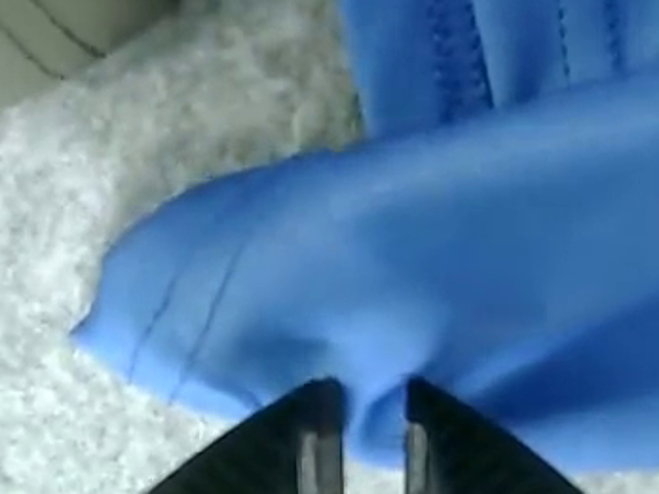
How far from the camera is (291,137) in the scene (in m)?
0.12

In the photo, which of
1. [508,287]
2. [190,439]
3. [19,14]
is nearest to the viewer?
[19,14]

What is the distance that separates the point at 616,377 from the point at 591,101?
4.4cm

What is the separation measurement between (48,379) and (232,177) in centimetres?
4.7

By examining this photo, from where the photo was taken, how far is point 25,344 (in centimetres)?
14.0

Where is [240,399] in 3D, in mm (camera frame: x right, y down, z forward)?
(-14, 25, 139)

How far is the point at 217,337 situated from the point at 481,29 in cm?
6.0

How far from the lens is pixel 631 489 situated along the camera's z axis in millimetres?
150

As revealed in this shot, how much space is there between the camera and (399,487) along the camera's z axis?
0.15 meters

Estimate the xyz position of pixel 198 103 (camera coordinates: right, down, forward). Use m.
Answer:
(-0.018, -0.020, 0.121)

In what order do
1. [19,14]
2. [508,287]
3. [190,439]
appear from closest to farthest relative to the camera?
[19,14] < [508,287] < [190,439]

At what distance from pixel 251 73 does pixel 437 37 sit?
2.6cm

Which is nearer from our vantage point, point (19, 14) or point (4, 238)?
point (19, 14)

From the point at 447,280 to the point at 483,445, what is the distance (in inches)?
0.97

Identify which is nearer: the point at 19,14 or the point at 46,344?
the point at 19,14

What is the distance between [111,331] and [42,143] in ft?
0.10

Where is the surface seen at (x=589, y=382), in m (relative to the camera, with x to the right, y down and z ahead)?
(0.041, 0.021, 0.131)

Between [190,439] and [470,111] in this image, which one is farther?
[190,439]

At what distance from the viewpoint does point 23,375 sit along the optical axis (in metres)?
0.14

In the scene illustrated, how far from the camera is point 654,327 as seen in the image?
0.422 feet

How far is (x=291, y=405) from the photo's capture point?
12.5 centimetres

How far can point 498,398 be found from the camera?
133 millimetres

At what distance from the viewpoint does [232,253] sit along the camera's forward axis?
0.423 ft
